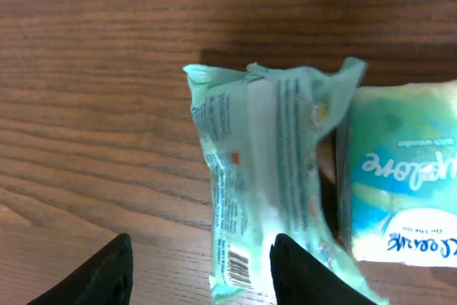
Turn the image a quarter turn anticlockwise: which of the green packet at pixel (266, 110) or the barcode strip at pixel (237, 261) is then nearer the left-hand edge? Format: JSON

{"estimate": "the green packet"}

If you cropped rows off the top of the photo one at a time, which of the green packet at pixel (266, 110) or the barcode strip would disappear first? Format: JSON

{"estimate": "the green packet"}

